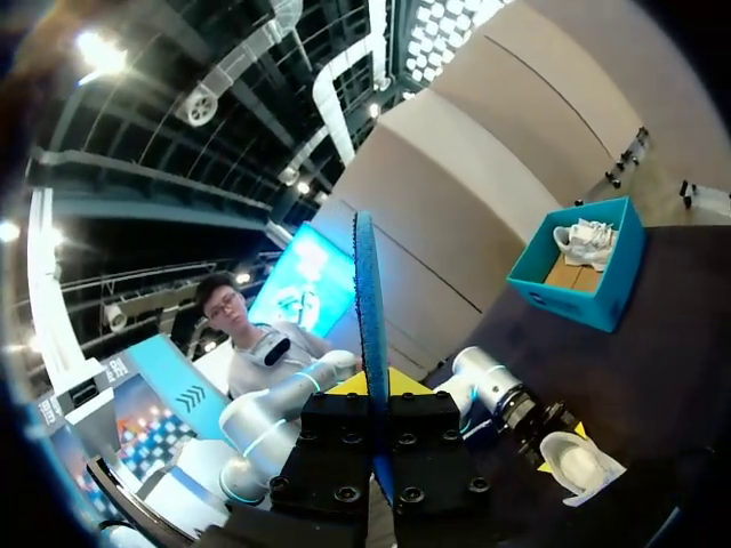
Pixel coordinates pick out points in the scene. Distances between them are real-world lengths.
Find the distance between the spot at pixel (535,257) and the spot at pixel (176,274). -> 709cm
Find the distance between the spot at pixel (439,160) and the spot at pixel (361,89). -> 634cm
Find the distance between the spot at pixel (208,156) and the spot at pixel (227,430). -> 630cm
